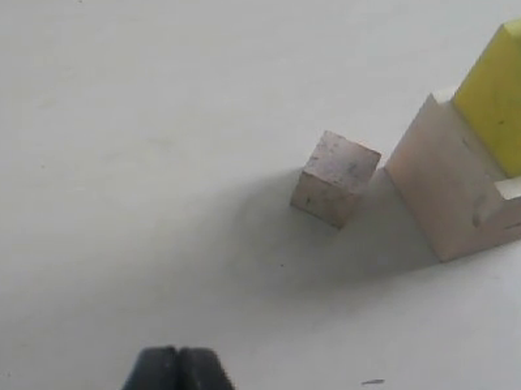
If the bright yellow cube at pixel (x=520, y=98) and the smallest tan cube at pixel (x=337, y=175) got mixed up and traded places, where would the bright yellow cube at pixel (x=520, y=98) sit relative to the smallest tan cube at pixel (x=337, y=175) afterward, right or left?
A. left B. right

A

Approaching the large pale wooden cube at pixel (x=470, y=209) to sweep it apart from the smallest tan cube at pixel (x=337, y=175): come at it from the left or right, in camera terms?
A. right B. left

B

